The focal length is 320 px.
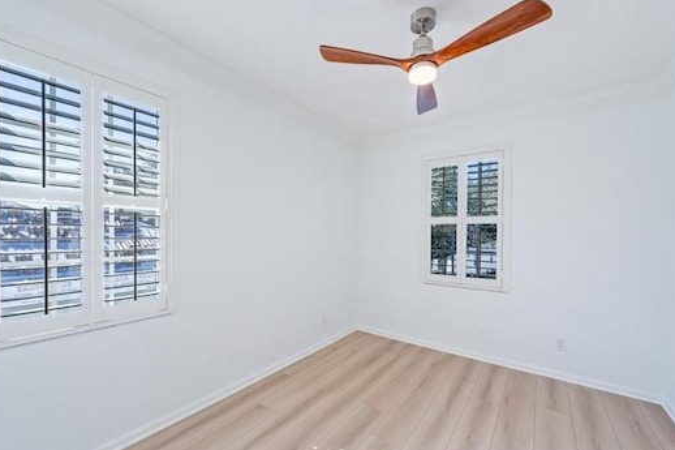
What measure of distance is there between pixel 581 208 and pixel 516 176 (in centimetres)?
62

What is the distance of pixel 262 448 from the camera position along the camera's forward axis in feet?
6.38

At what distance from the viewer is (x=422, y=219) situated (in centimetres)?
385

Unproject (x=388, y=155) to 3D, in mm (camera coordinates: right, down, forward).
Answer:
(668, -884, 4151)

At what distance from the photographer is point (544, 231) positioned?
10.1 feet

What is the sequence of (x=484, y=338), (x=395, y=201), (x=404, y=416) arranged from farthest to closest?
(x=395, y=201) > (x=484, y=338) > (x=404, y=416)

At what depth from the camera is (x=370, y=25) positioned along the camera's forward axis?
1.97 metres

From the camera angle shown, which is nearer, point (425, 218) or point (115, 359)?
point (115, 359)

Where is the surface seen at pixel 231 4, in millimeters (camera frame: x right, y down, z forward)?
(-597, -1236, 1841)

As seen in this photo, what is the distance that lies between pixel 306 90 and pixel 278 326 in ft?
7.30

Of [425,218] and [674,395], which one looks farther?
[425,218]

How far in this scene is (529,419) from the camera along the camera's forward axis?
2276mm

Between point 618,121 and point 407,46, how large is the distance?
2.06 meters

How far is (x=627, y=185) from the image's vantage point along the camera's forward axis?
271 centimetres

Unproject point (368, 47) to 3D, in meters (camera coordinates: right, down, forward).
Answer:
(0.21, -1.19, 2.19)

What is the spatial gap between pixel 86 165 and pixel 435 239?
328 cm

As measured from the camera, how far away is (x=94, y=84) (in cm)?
186

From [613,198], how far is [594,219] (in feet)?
0.71

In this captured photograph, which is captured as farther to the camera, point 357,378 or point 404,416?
point 357,378

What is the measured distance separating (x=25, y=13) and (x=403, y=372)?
3591 millimetres

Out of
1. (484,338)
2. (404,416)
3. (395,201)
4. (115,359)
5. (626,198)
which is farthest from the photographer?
(395,201)

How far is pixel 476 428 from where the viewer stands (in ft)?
7.10

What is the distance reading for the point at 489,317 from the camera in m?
3.32
